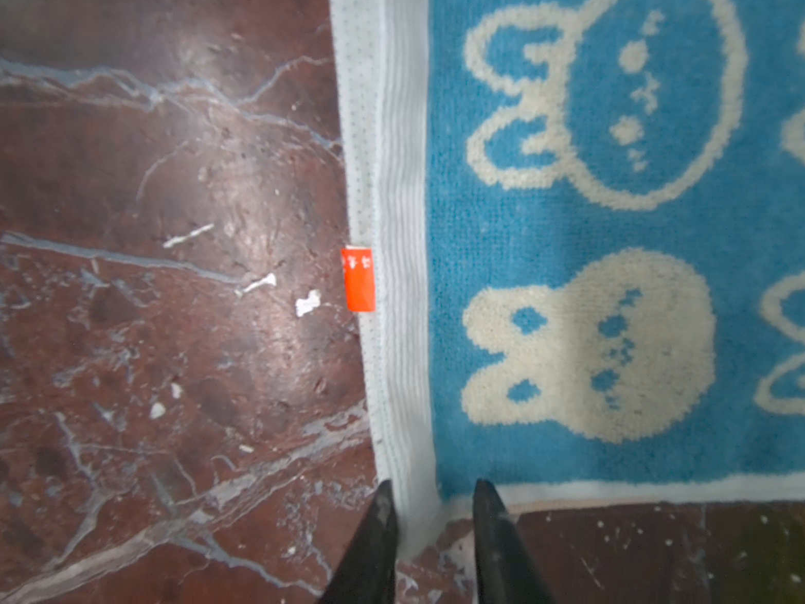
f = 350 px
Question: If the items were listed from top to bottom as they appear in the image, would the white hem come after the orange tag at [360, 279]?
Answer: Yes

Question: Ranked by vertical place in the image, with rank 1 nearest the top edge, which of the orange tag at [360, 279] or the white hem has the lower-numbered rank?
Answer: The orange tag

